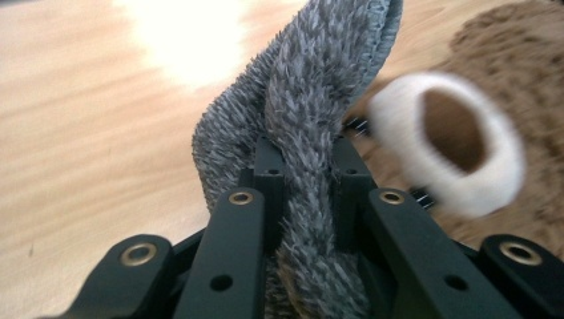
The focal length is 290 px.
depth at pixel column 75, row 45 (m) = 0.28
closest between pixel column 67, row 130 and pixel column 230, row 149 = pixel column 230, row 149
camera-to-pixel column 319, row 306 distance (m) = 0.08
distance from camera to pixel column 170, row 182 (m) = 0.21
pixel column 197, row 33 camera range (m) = 0.30
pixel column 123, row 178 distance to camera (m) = 0.21
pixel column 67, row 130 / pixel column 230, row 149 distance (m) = 0.18
